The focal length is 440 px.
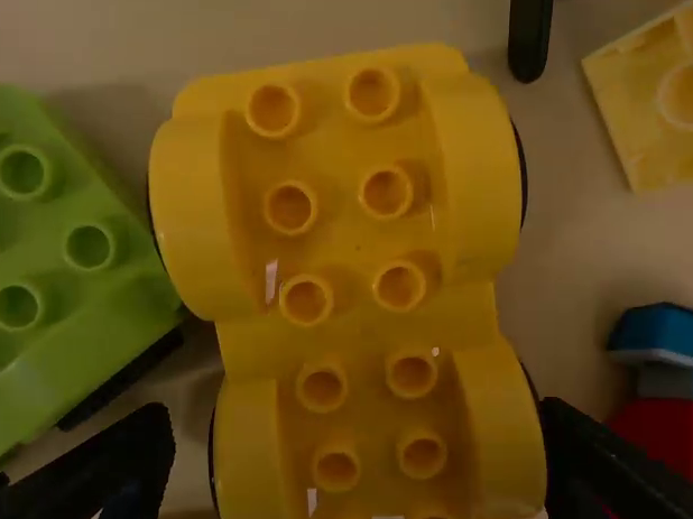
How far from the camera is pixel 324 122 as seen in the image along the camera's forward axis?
7.3cm

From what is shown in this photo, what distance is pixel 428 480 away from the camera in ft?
0.272

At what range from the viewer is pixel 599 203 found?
0.330 ft

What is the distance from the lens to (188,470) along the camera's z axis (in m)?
0.110

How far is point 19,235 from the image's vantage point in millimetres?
79

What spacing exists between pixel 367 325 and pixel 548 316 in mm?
51

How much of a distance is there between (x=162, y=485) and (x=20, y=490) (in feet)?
0.112

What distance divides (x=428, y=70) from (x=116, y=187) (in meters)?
0.064

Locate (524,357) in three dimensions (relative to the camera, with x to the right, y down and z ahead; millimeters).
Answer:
(43, 24, 106)

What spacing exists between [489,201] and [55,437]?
0.115 metres

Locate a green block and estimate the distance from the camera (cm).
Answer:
(67,262), 7.9 cm

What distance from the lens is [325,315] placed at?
0.075m

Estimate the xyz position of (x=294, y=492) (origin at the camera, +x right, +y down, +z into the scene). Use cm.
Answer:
(-1.0, 4.2, 7.9)

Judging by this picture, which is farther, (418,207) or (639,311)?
(639,311)

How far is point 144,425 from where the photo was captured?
82mm

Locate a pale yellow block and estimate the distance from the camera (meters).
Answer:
[656,100], 0.089 meters

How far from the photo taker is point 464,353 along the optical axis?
80mm

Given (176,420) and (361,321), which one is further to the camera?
(176,420)

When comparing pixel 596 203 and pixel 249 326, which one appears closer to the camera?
pixel 249 326
